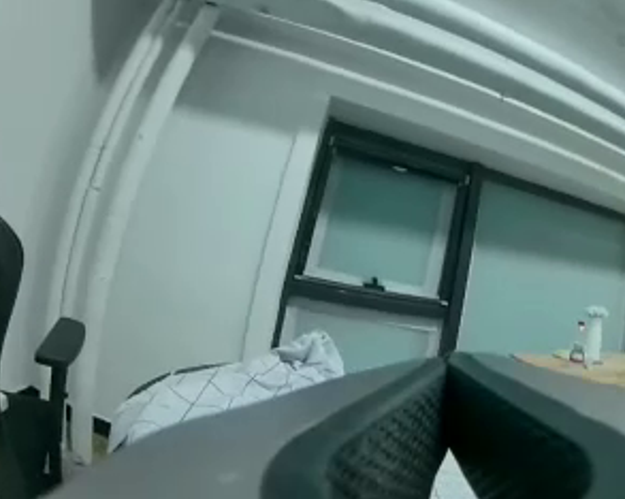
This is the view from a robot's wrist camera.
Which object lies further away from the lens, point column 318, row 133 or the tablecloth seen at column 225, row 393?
point column 318, row 133

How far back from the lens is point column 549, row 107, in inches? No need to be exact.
44

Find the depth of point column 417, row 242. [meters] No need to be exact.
1.73

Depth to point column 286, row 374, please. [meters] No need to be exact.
0.81

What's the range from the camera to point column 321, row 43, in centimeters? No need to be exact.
135

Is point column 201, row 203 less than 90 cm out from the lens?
no

